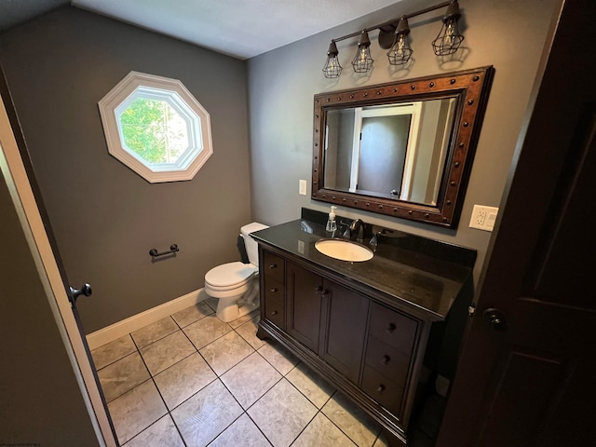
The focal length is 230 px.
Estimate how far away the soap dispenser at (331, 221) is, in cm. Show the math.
Edges: (331, 205), (331, 234)
Real size: about 20.4 cm
Size in the image = 234 - 205 = 29 px
Depth = focal length * real size / size in the image = 230 * 20.4 / 29 = 161.8 cm
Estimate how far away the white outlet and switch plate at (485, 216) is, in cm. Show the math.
Edges: (471, 214), (495, 220)
Real size: about 12.7 cm
Size in the image = sqrt((495 - 471)^2 + (220 - 214)^2) = 25 px
Depth = focal length * real size / size in the image = 230 * 12.7 / 25 = 116.8 cm
